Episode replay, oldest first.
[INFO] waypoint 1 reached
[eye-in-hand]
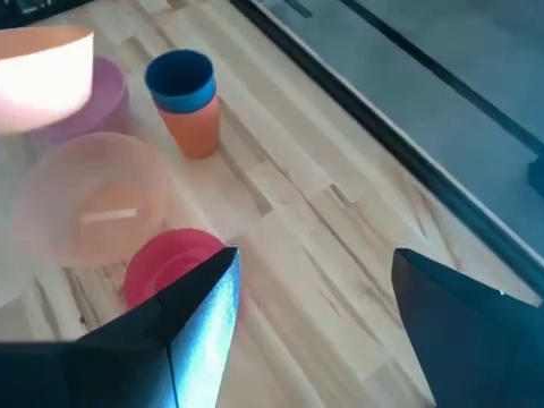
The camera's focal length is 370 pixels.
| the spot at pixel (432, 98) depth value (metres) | 1.638 |
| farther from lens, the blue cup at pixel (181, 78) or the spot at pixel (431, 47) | spot at pixel (431, 47) |
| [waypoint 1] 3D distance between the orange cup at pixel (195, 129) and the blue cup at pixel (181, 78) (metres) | 0.066 |
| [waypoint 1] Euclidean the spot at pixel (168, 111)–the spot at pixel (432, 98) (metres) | 1.523 |
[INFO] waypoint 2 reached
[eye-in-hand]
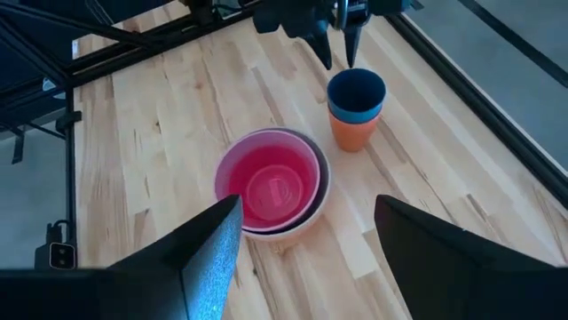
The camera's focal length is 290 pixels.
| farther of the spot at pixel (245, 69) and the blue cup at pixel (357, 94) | spot at pixel (245, 69) |
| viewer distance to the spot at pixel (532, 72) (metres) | 1.432 |
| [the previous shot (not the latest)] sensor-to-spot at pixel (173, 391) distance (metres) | 0.059 |
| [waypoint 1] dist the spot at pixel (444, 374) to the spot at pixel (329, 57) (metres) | 1.895 |
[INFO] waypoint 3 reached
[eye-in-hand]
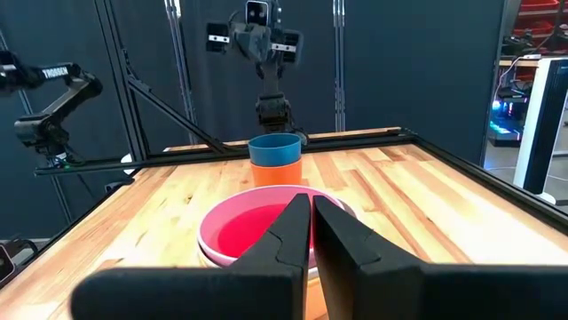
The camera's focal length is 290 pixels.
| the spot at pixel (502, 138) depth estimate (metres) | 2.742 |
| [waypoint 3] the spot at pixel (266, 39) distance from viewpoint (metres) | 0.502 |
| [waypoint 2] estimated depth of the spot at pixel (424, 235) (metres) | 0.076 |
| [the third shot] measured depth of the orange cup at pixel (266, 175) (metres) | 0.397 |
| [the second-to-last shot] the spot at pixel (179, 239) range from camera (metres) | 0.068 |
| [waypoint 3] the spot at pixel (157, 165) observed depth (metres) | 0.764 |
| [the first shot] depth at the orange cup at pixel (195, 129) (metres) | 0.458 |
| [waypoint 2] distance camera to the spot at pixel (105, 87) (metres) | 0.666 |
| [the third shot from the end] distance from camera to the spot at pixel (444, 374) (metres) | 0.078 |
